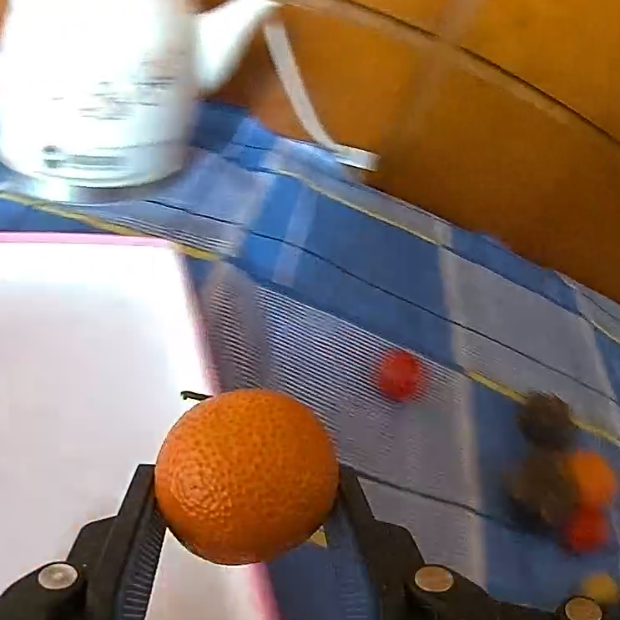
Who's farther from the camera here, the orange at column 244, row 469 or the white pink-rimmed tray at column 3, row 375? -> the white pink-rimmed tray
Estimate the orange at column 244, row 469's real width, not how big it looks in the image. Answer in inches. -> around 1.5 inches
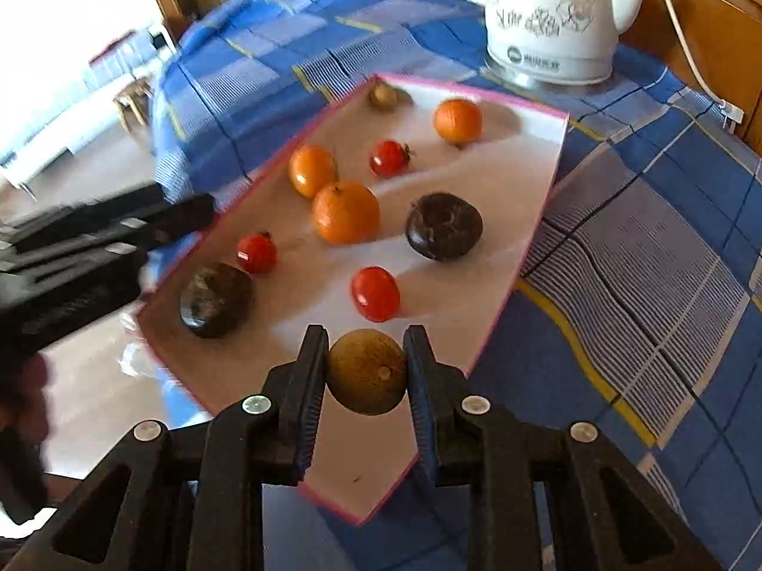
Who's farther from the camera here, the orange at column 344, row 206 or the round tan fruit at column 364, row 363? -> the orange
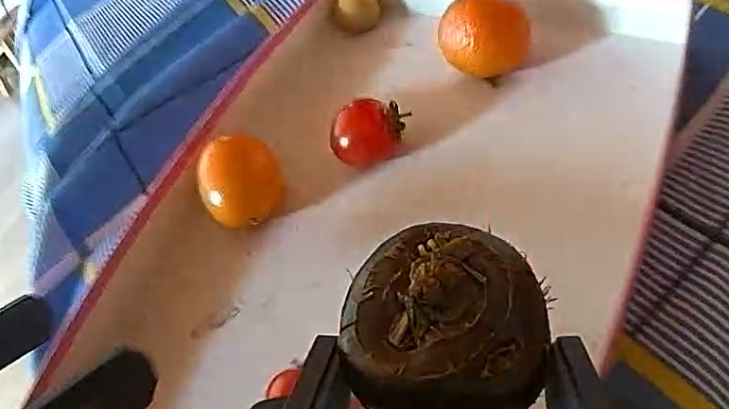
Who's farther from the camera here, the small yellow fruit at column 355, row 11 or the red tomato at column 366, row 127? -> the small yellow fruit
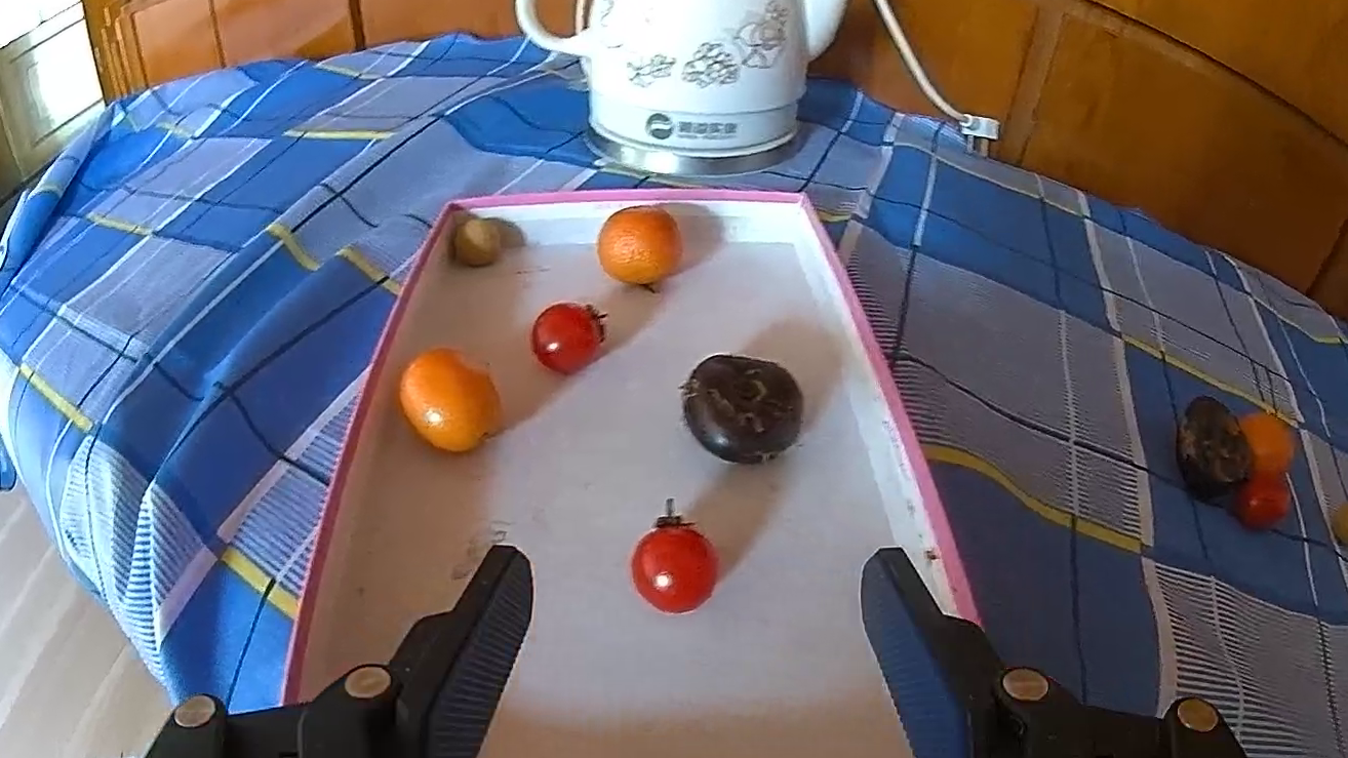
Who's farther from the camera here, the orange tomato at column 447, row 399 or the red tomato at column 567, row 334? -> the red tomato
